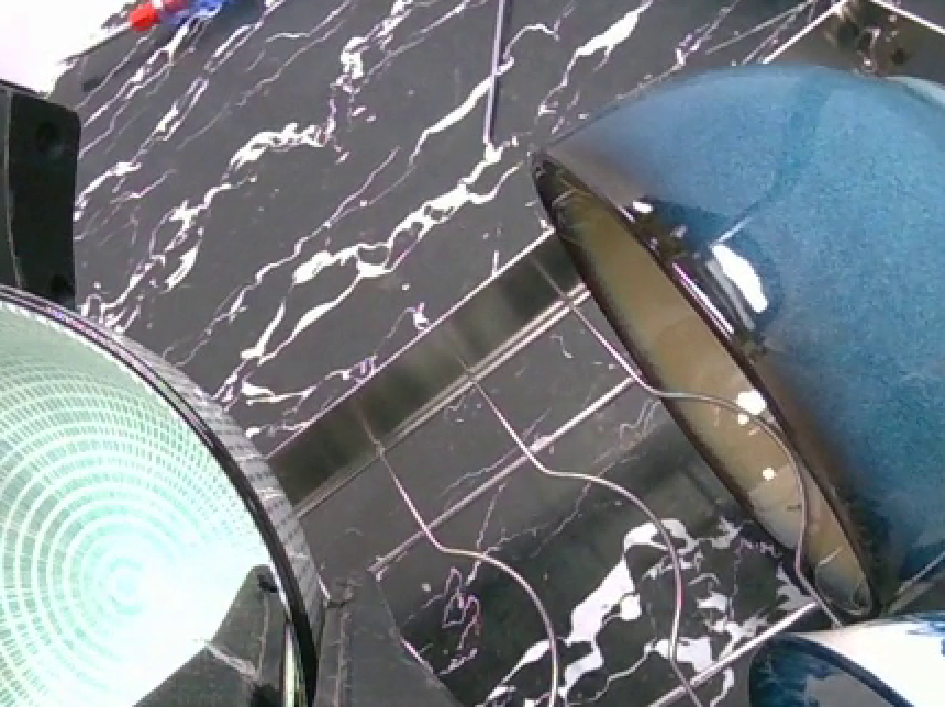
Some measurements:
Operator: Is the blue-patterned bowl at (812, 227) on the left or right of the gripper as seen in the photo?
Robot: Right
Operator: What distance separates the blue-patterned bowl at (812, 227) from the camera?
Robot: 15.4 cm
